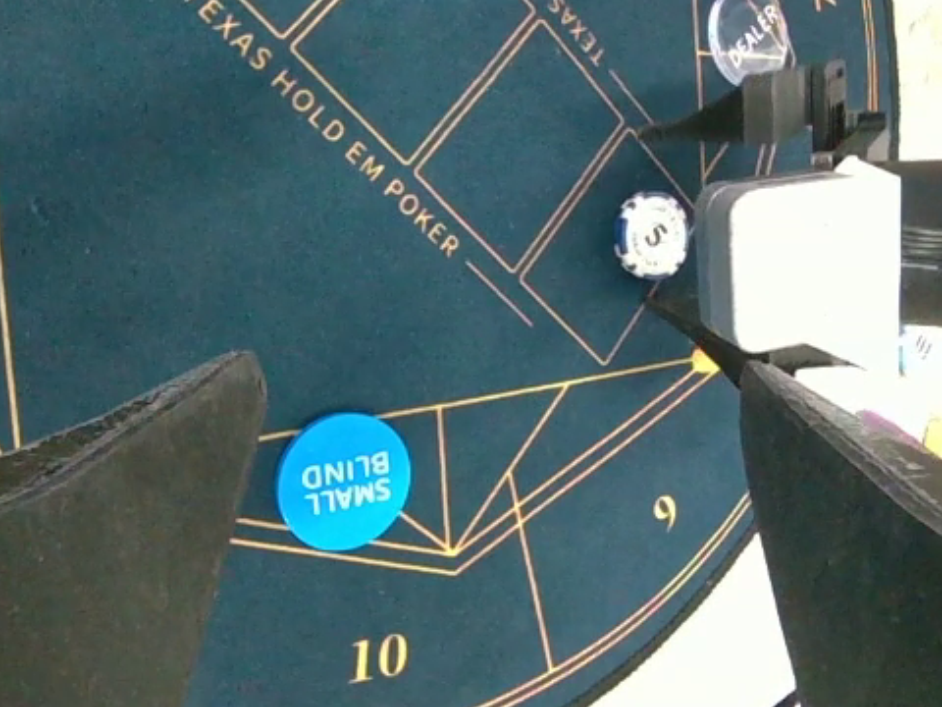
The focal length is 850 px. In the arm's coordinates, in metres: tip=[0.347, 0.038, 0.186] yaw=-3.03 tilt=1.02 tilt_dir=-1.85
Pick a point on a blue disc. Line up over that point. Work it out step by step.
Blue disc: at (346, 466)
Spot straight below the gripper: (257, 336)
Offset right in the image: about 0.032 m
Offset up in the image: about -0.048 m
Image right, in the arm's axes = (cos(yaw), sin(yaw)) = (cos(-3.03), sin(-3.03)) = (-0.994, -0.111)
Image up, in the arm's axes = (-sin(yaw), cos(yaw)) = (0.111, -0.994)
Move = offset right * image right + offset up * image up = 0.032 * (-0.994, -0.111) + (-0.048) * (0.111, -0.994) = (-0.037, 0.044) m
New position = tip + move = (0.347, 0.038) + (-0.037, 0.044) = (0.310, 0.082) m
Distance to move = sqrt((-0.037)^2 + 0.044^2) = 0.057 m
Lined up already (within 0.02 m)? 0.057 >= 0.02, so no
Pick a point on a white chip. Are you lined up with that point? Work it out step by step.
White chip: at (652, 224)
Spot straight below the gripper: (257, 336)
Offset right in the image: about 0.172 m
Offset up in the image: about 0.047 m
Image right, in the arm's axes = (cos(yaw), sin(yaw)) = (cos(-3.03), sin(-3.03)) = (-0.994, -0.111)
Image up, in the arm's axes = (-sin(yaw), cos(yaw)) = (0.111, -0.994)
Move = offset right * image right + offset up * image up = 0.172 * (-0.994, -0.111) + 0.047 * (0.111, -0.994) = (-0.166, -0.066) m
New position = tip + move = (0.347, 0.038) + (-0.166, -0.066) = (0.181, -0.028) m
Distance to move = sqrt((-0.166)^2 + (-0.066)^2) = 0.179 m
Lined up (within 0.02 m)? 0.179 >= 0.02, so no
